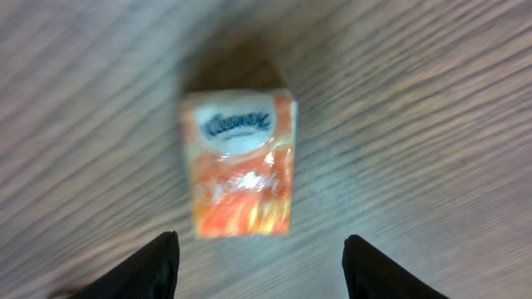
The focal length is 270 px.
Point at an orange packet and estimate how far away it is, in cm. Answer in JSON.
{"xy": [237, 121], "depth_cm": 11.4}
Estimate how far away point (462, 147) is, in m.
0.161
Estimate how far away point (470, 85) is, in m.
0.145
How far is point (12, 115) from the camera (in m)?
0.133
